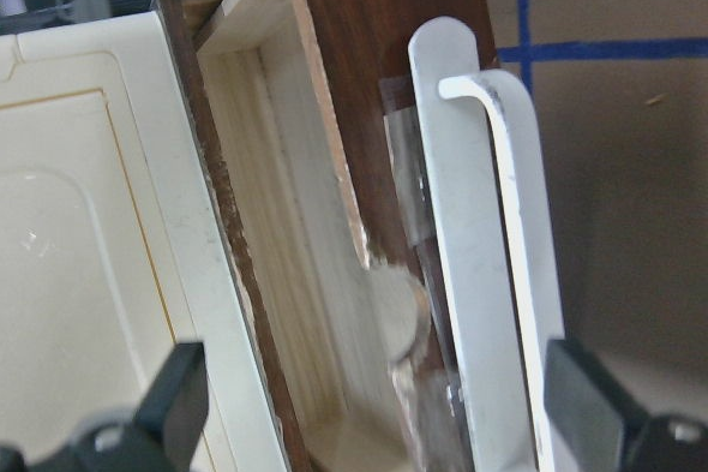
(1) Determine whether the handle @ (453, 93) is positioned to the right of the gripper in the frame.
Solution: yes
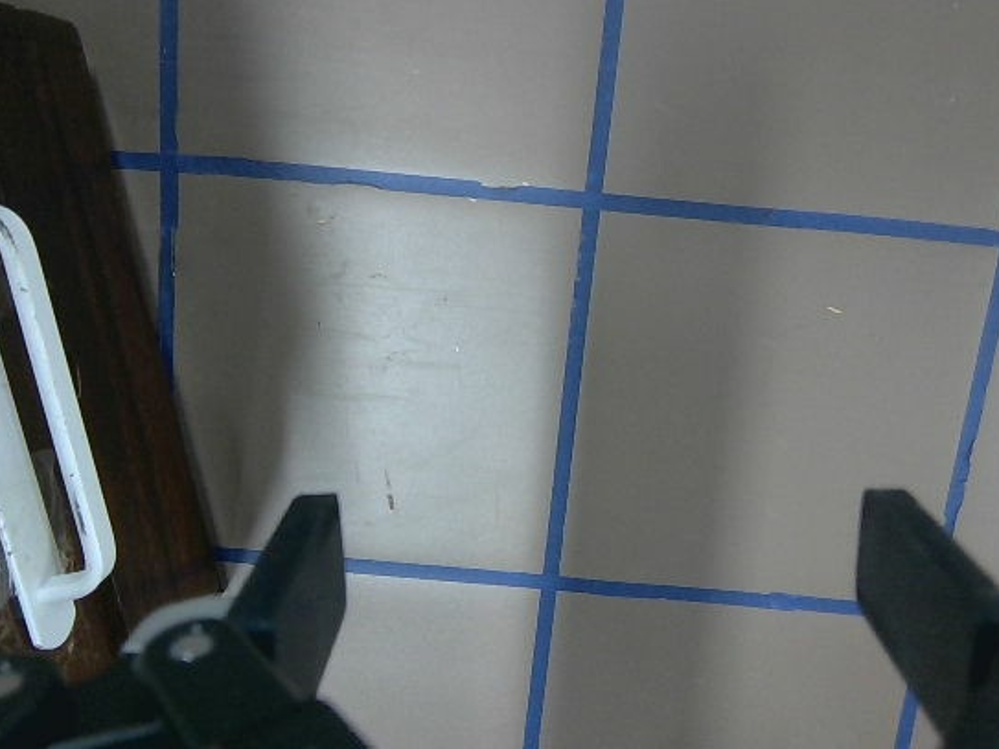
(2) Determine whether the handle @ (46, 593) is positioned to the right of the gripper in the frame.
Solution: no
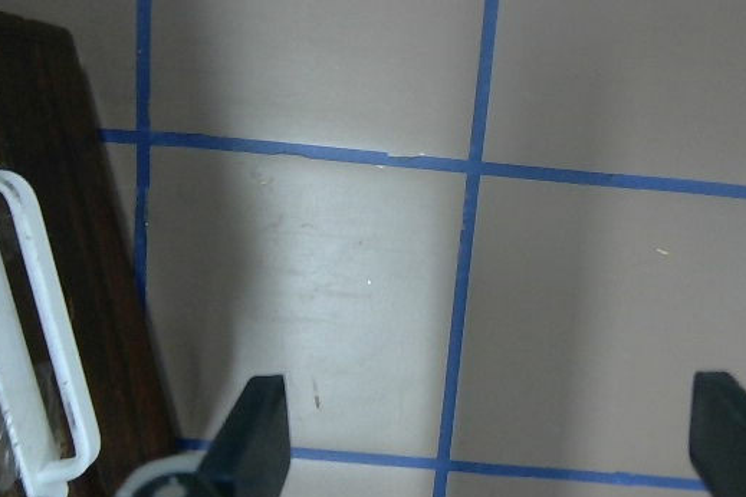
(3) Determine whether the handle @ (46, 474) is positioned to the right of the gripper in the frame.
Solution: no
